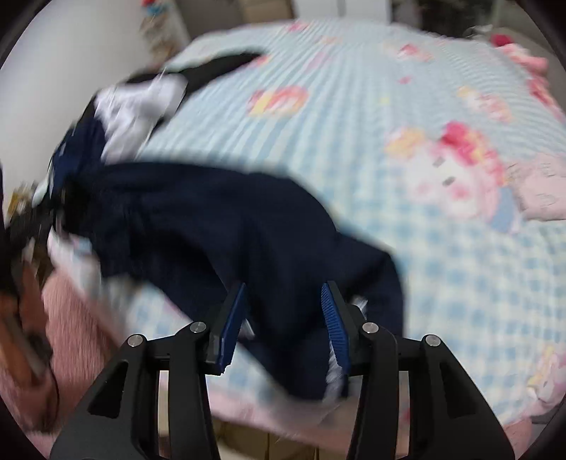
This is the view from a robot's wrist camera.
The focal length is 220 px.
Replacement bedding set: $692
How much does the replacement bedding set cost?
$692
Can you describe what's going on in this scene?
A black two-fingered gripper reaches in from the bottom over a bed with a pale blue and white checked cover printed with pink cartoon characters. A dark, crumpled piece of fabric lies on the bed in front of it, and more black and white cloth is bunched toward the upper left. Part of a second dark gripper or arm shows at the left edge.
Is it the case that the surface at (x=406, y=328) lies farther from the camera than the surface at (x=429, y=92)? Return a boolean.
false
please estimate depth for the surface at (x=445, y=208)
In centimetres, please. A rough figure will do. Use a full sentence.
From where the picture was taken, the surface at (x=445, y=208) is about 18 centimeters away.
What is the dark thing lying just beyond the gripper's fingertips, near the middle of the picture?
It's a crumpled piece of dark navy or black fabric, possibly a garment.
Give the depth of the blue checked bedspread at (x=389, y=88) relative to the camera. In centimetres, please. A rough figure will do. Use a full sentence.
The blue checked bedspread at (x=389, y=88) lies at roughly 32 centimeters from the camera.
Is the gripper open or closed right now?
It's open.
